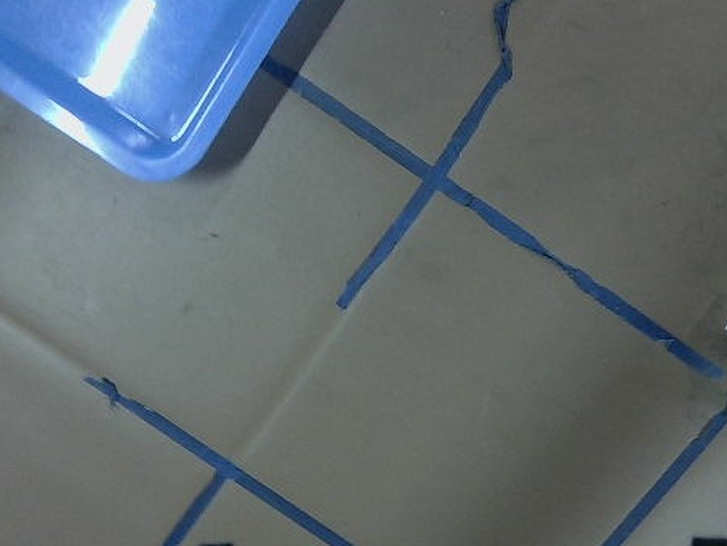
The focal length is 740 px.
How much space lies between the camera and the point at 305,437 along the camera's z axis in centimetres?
49.7

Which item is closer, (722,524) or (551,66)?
(551,66)

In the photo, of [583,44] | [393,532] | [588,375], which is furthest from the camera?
[393,532]

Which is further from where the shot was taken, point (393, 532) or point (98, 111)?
point (393, 532)

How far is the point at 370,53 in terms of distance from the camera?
44.9 cm

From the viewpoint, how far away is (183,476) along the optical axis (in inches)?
20.19

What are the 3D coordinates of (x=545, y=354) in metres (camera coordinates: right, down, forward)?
(0.116, 0.052, 0.467)

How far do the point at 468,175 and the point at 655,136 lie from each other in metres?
0.114

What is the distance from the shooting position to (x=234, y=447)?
1.655ft

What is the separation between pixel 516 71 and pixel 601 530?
30.4 cm

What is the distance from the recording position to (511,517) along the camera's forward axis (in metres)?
0.489

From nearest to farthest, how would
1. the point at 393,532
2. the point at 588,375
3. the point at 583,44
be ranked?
the point at 583,44
the point at 588,375
the point at 393,532

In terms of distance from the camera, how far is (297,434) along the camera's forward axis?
0.498 metres

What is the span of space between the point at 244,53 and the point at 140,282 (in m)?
0.165

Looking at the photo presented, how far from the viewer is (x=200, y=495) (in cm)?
51.4

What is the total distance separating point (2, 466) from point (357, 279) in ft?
0.936

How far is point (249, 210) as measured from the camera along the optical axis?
0.475 meters

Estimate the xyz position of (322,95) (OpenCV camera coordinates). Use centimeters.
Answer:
(-2.5, -10.9, 45.7)

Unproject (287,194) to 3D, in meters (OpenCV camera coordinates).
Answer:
(-0.048, -0.049, 0.470)

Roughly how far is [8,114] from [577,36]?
35.7 cm

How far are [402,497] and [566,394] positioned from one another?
13.0cm

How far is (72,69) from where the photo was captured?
0.474m

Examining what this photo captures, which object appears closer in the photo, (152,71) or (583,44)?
(583,44)
